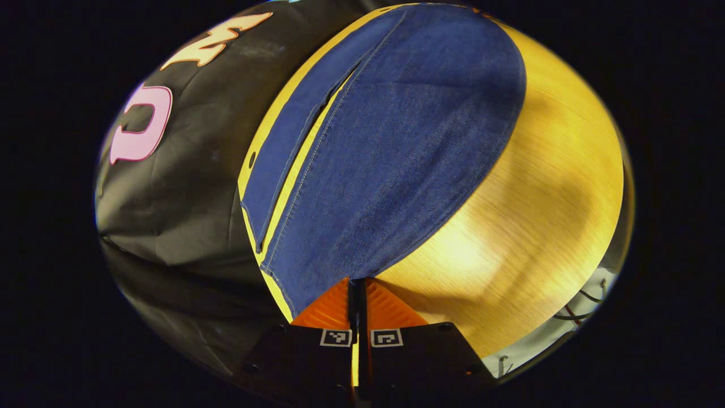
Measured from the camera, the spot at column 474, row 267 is 9.3 centimeters away.
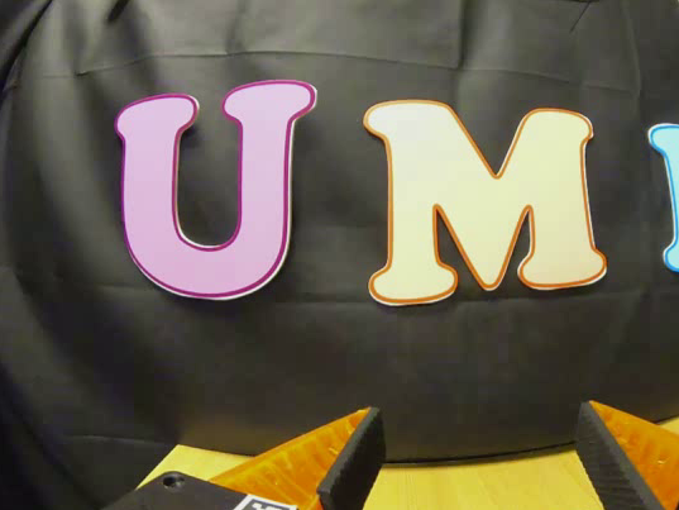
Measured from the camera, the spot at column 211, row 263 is 24.6 centimeters away.
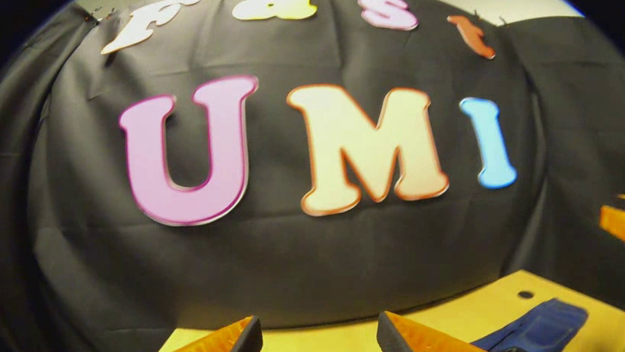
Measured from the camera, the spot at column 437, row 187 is 24.8 centimeters away.
